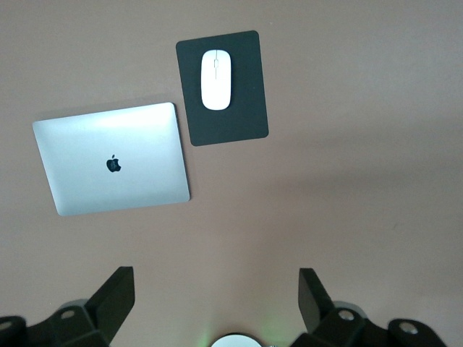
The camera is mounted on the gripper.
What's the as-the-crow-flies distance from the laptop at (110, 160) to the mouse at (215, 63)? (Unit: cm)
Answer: It's about 30.0 centimeters.
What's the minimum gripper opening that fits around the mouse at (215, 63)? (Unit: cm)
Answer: My estimate is 5.7 centimeters.
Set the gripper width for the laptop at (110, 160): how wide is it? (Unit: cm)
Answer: Looks like 21.0 centimeters.
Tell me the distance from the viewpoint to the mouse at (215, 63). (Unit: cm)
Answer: Roughly 53.3 centimeters.
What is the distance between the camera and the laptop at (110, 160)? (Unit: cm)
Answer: 59.7 centimeters, roughly.
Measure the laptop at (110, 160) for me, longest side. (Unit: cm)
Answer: My estimate is 30.4 centimeters.
